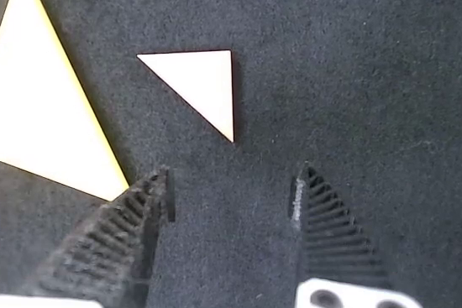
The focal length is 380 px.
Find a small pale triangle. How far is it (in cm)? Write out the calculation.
Position in the image: (198, 75)
Opposite edges: (184, 99), (229, 50)
Size in pixels = √((229 − 184)² + (99 − 50)²) = 67 px
True size ≈ 2.6 cm
Distance = focal length × true size ÷ size in pixels = 380 × 2.6 ÷ 67 = 14.7 cm
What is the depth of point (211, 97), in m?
0.150
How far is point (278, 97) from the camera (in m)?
0.154
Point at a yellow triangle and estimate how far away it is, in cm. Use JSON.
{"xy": [34, 122], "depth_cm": 15.2}
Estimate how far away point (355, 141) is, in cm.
15.6
